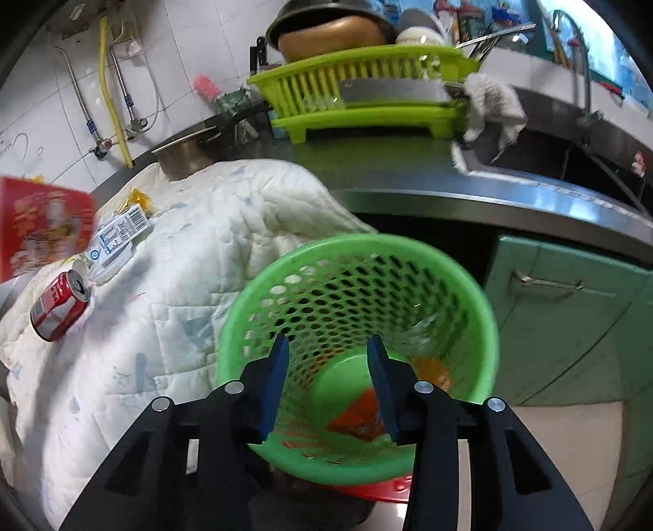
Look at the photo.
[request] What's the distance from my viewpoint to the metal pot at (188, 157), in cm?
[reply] 48.0 cm
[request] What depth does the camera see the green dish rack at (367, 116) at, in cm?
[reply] 37.8 cm
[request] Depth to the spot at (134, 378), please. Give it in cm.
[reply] 17.3 cm
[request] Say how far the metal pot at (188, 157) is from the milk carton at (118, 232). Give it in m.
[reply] 0.308 m
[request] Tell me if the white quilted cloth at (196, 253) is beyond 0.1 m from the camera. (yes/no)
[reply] yes
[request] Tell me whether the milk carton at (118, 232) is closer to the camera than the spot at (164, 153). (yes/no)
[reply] yes
